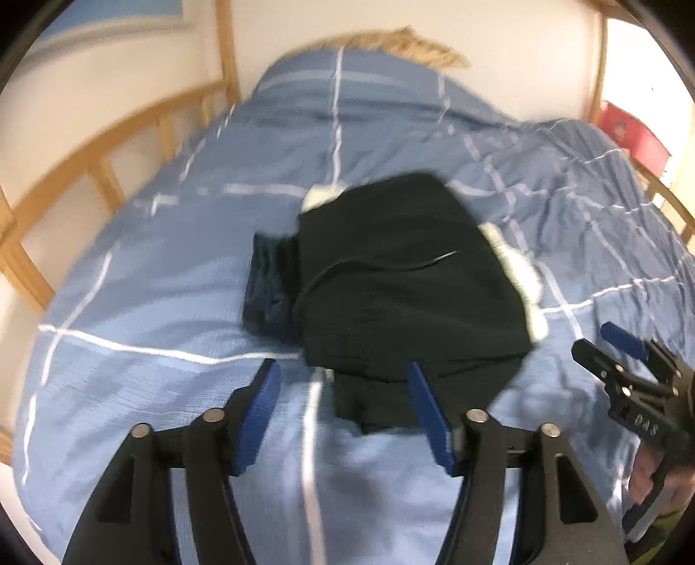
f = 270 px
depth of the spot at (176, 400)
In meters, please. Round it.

0.18 meters.

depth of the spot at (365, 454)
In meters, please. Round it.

0.16 meters.

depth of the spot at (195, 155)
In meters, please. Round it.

0.48 meters.

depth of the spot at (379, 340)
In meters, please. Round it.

0.16 meters.

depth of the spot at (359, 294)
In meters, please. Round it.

0.17 meters.

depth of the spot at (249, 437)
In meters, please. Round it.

0.07 meters.

